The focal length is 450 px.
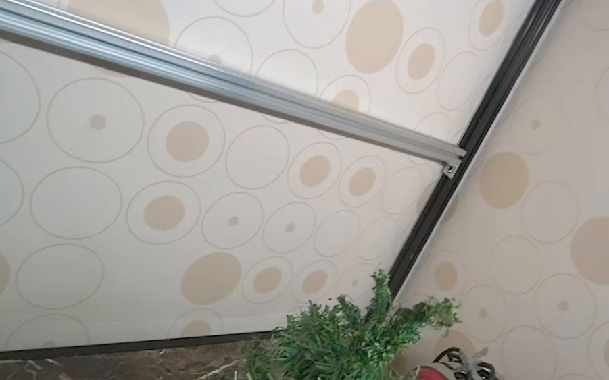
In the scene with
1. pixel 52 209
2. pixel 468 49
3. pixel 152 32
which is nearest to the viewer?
pixel 152 32

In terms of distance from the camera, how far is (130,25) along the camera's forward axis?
555mm

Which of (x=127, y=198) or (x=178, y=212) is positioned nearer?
(x=127, y=198)

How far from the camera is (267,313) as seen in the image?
2.956 feet

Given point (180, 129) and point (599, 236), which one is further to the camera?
point (599, 236)

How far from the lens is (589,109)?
0.746 meters

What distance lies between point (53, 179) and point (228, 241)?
26.9cm

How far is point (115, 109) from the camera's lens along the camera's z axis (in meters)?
0.593

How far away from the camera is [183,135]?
25.56 inches

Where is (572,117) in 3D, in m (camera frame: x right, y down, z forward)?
(0.473, -0.120, 0.766)

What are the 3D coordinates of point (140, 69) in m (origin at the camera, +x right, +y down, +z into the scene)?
(-0.181, -0.125, 0.548)

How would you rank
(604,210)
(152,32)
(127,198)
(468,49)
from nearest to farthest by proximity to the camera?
(152,32) → (127,198) → (604,210) → (468,49)

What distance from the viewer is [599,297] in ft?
2.247

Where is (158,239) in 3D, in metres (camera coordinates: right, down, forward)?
(-0.217, 0.073, 0.710)

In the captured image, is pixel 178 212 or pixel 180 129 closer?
pixel 180 129

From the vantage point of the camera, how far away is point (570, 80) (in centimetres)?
77.9

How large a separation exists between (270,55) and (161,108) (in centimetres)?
15.9

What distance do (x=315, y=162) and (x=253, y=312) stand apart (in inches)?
12.23

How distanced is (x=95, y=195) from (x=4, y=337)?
234 millimetres

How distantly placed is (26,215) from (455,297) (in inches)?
29.39

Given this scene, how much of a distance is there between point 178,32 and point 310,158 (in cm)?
27.8

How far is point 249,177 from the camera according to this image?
73.3 cm

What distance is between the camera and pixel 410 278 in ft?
3.316
